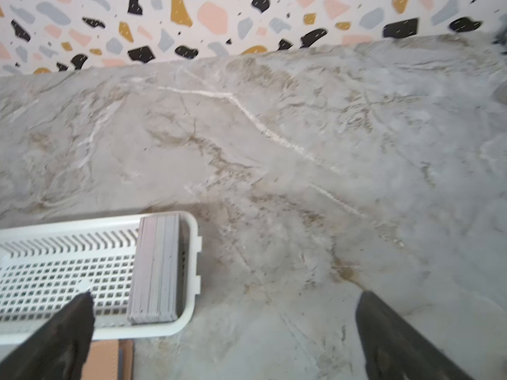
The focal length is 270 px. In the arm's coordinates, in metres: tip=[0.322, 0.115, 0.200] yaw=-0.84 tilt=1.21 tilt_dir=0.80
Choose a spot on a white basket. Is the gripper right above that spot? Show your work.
White basket: at (17, 273)
Spot straight below the gripper: (262, 371)
Offset right in the image ≈ -0.284 m
Offset up in the image ≈ 0.088 m
Image right, in the arm's axes = (cos(yaw), sin(yaw)) = (cos(-0.84), sin(-0.84)) = (0.667, -0.745)
Image up, in the arm's axes = (-sin(yaw), cos(yaw)) = (0.745, 0.667)
Move = offset right × image right + offset up × image up = -0.284 × (0.667, -0.745) + 0.088 × (0.745, 0.667) = (-0.124, 0.270) m
New position = tip + move = (0.322, 0.115) + (-0.124, 0.270) = (0.198, 0.385) m
Length of the move = √((-0.124)² + 0.270²) = 0.297 m
Lined up (within 0.02 m)? 0.297 ≥ 0.02, so no
